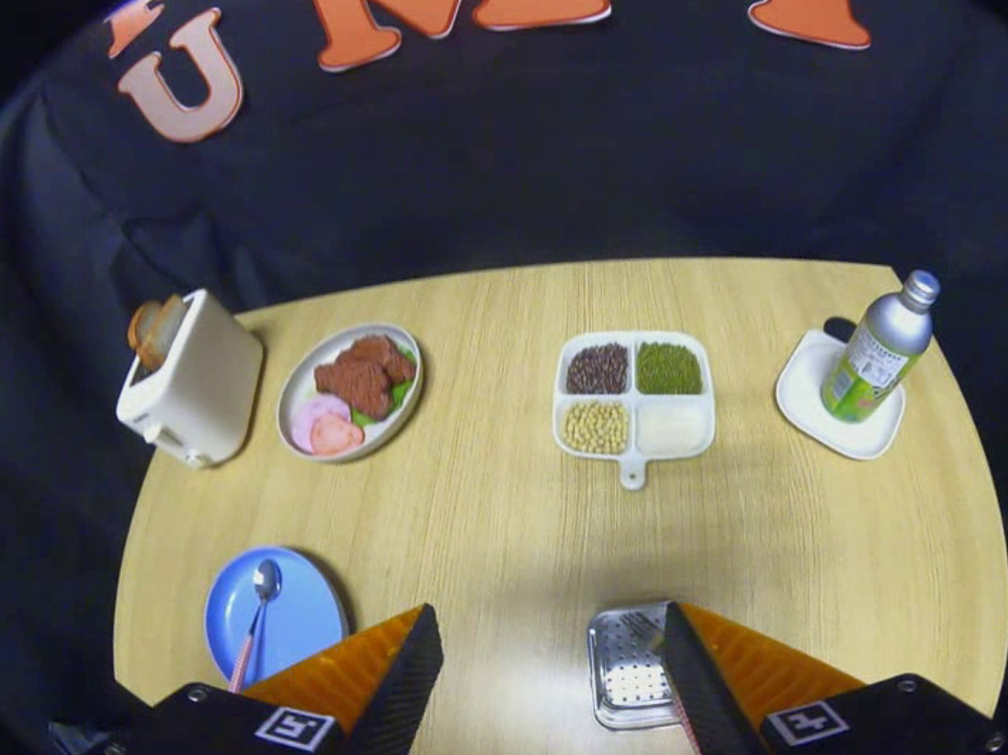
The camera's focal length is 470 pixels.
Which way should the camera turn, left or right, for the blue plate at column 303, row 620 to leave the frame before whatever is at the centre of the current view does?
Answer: Right
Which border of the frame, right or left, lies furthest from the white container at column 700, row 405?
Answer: Left
